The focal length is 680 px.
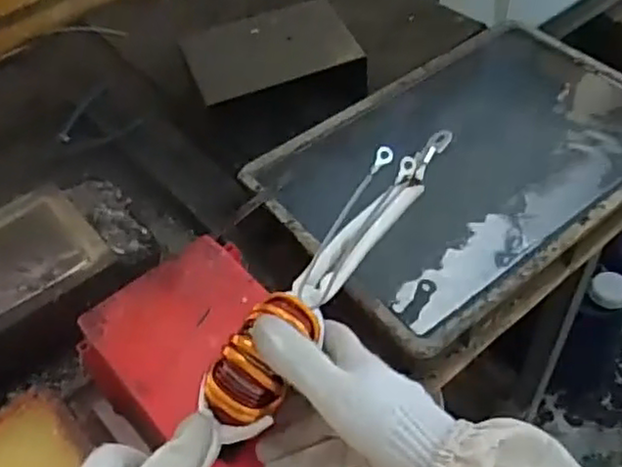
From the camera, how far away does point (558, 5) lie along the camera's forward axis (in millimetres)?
2086

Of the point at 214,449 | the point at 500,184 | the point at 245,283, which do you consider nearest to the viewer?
the point at 214,449

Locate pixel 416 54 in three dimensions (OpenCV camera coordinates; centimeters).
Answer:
(15.6, -26.5, 100.7)

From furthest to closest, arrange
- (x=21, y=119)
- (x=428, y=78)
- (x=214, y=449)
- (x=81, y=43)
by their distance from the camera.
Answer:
(x=81, y=43) → (x=21, y=119) → (x=428, y=78) → (x=214, y=449)

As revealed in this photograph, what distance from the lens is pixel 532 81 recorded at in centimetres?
83.6

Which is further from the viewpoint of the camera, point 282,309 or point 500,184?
point 500,184

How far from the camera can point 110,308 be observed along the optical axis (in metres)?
0.576

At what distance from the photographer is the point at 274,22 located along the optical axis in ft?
2.978

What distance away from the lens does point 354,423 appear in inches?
15.17

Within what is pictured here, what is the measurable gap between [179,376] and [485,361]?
0.993 m

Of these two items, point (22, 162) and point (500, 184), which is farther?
point (22, 162)

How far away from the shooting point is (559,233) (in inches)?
25.83

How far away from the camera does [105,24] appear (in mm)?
1080

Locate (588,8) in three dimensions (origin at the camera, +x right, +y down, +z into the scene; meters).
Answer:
(0.857, -0.696, 2.091)

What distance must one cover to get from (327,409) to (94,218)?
387 mm

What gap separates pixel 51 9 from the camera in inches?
42.34

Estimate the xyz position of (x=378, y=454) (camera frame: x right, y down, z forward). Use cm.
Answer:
(3.8, 12.3, 37.9)

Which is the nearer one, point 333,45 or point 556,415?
point 333,45

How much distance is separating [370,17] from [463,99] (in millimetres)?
328

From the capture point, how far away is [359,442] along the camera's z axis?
0.384 metres

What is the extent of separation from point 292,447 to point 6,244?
0.379 m

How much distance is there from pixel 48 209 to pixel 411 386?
1.462 ft

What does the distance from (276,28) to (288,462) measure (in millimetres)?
612
